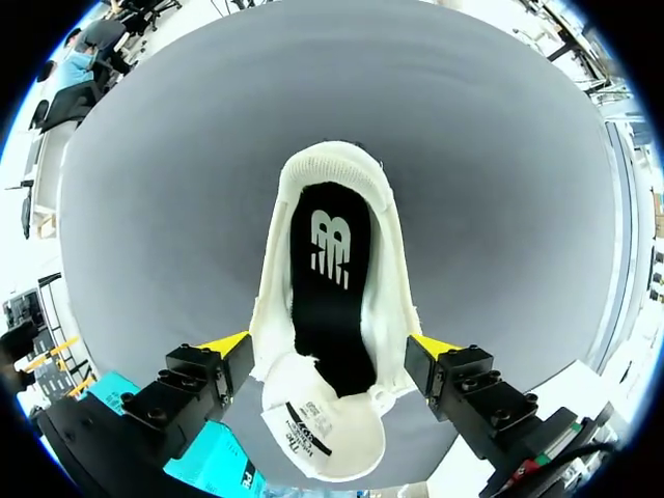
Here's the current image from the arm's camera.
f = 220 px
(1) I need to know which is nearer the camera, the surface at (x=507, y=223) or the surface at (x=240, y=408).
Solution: surface at (x=507, y=223)
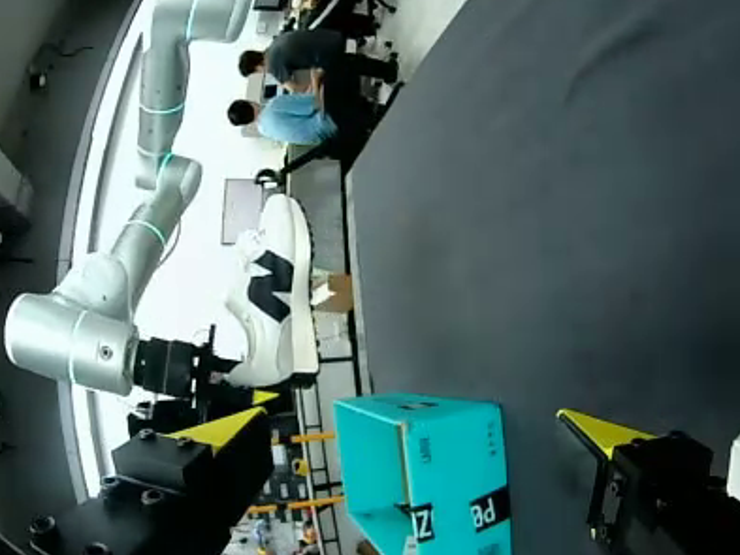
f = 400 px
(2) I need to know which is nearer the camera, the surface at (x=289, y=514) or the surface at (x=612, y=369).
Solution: surface at (x=612, y=369)
